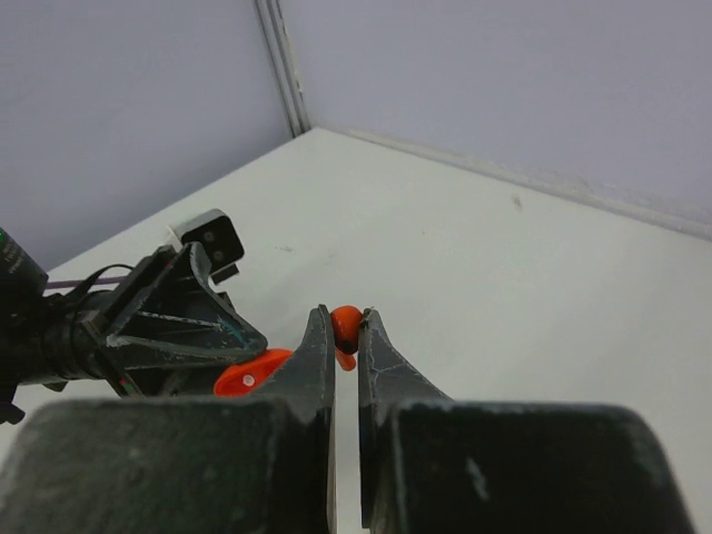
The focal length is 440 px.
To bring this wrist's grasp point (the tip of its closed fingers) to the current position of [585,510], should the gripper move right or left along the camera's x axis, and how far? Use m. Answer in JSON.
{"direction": "right", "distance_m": 0.018}

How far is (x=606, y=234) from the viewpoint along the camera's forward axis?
1.520ft

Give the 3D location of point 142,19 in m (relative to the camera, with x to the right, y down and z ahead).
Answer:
(-0.307, -0.359, 0.620)

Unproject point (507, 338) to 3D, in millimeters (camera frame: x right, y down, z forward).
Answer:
(136, 63, 388)

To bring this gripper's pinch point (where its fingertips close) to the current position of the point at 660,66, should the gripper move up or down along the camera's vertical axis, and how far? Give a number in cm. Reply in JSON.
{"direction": "up", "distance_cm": 19.7}

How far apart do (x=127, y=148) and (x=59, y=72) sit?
0.420 ft

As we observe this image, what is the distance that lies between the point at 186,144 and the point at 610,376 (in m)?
0.693

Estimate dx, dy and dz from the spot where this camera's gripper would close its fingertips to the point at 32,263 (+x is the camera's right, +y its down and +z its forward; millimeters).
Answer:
(-203, -20, 123)

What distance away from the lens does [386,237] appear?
0.531m

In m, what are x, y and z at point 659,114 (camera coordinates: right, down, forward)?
(0.285, -0.145, 0.404)

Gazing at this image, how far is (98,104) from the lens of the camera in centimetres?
62.5

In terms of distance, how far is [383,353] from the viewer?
0.102 m

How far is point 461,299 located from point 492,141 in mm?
243

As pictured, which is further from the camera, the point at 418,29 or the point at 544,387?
the point at 418,29

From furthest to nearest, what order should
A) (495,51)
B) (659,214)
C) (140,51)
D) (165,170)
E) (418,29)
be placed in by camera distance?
(165,170) → (140,51) → (418,29) → (495,51) → (659,214)

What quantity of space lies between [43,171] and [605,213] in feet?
2.440

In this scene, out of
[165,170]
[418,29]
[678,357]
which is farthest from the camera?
[165,170]

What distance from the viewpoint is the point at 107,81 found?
622 millimetres

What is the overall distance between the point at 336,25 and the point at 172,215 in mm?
382

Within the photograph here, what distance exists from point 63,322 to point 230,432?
0.942 feet

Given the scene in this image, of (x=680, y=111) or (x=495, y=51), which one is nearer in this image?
(x=680, y=111)

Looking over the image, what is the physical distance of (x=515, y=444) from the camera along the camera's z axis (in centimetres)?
3.2

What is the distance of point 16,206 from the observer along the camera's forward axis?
60.8 cm

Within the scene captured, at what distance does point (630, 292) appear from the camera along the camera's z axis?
0.401m

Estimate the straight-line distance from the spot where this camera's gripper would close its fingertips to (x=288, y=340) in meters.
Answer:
0.296

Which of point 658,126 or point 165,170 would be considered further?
point 165,170

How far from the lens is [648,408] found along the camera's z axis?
0.317 meters
